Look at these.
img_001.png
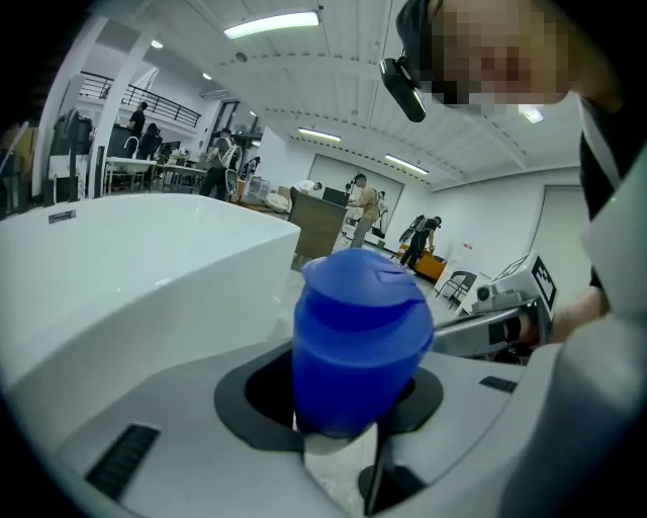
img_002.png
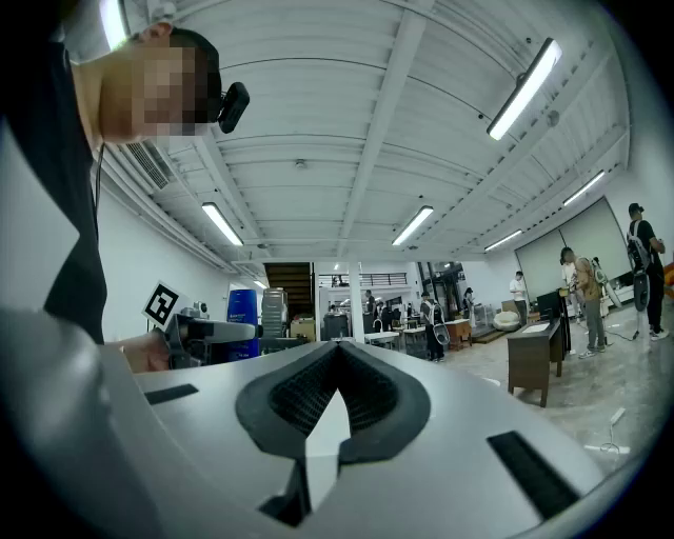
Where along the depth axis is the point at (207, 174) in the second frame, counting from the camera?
roughly 1.56 m

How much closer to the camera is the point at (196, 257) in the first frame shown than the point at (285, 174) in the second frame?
1.62 m

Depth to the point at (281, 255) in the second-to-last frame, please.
roughly 0.52 m

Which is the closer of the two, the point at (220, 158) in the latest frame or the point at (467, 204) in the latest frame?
the point at (220, 158) in the latest frame

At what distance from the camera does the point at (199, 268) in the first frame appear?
roughly 0.18 m

